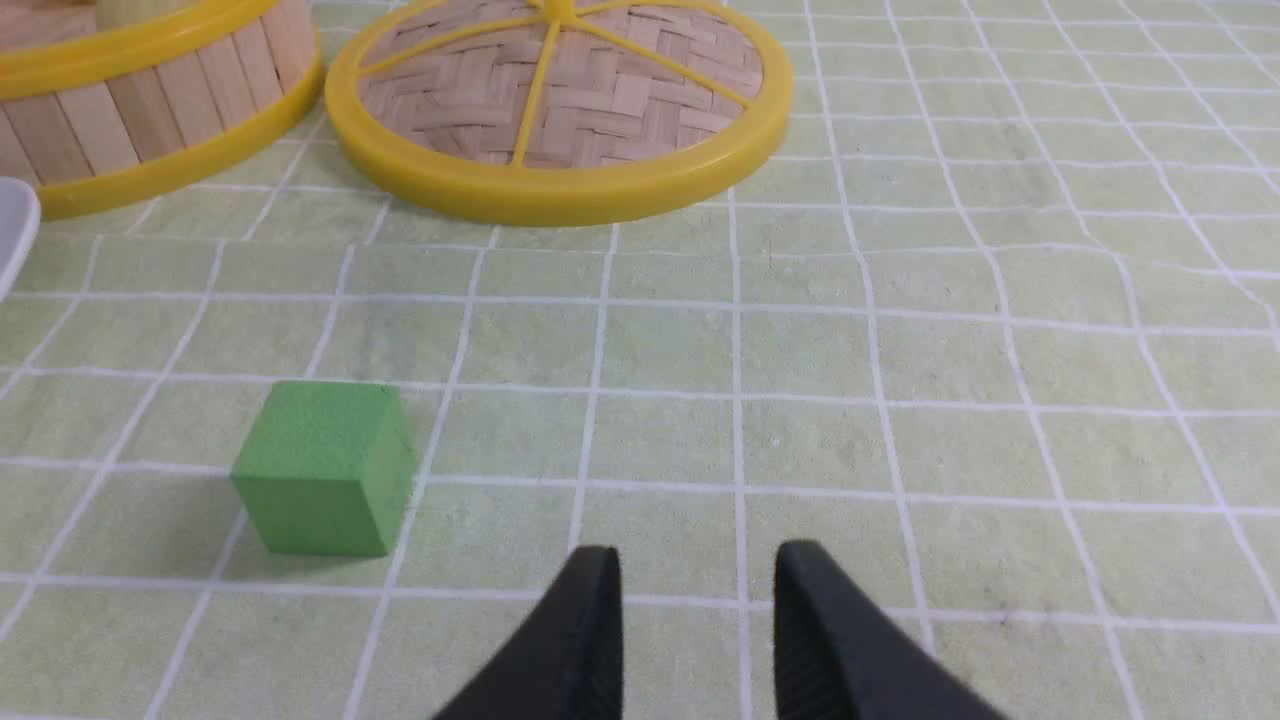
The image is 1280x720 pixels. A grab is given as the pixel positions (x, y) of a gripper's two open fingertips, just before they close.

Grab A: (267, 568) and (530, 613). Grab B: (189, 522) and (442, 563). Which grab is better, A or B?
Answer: B

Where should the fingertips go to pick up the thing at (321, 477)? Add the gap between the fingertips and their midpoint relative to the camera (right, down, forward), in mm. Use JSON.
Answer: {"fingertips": [[215, 483], [463, 503]], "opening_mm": 72, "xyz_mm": [-92, 33, 260]}

